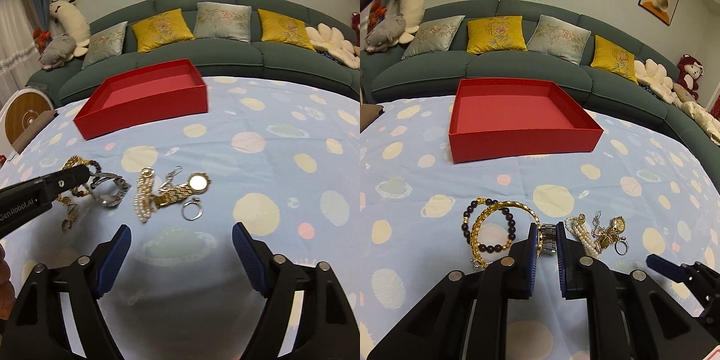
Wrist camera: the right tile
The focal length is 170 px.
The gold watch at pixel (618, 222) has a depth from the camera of twenty-one centimetres.
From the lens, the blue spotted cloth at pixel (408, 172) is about nineteen centimetres away.
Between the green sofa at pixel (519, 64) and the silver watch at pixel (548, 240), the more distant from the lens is the green sofa.
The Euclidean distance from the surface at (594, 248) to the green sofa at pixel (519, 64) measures ninety-two centimetres.
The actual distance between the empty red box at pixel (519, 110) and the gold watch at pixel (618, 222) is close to twenty-nine centimetres.
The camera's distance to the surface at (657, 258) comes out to fifteen centimetres.
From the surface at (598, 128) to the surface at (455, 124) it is twenty-five centimetres.
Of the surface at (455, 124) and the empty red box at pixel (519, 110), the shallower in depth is the surface at (455, 124).
